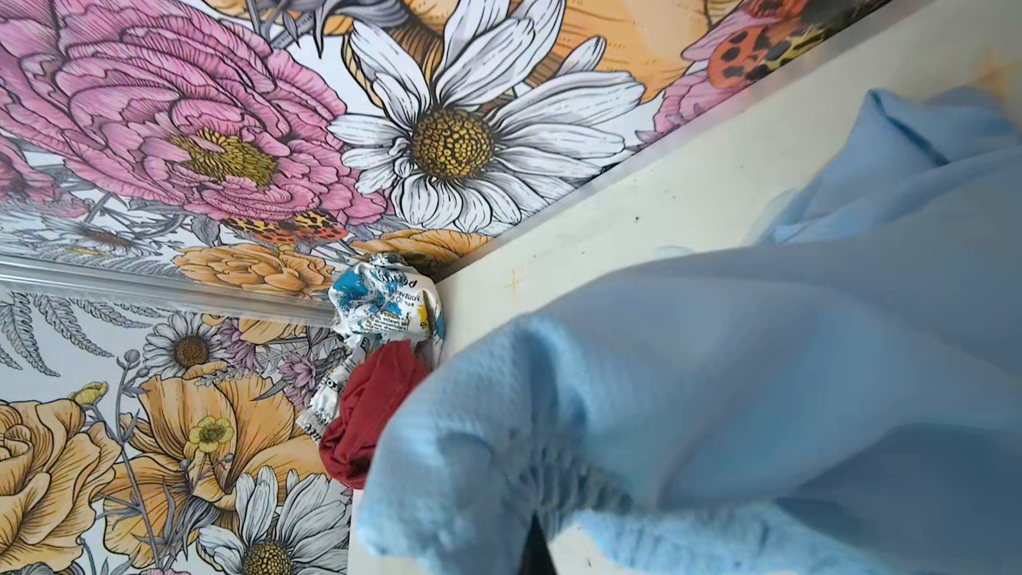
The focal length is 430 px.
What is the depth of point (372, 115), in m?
0.356
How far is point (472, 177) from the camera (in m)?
0.443
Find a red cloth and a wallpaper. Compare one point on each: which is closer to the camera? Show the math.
Red cloth: at (392, 372), depth ≈ 54.2 cm
Wallpaper: at (119, 502), depth ≈ 68.3 cm
Comparison: 54.2 < 68.3
Closer to the camera: red cloth
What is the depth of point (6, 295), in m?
0.660
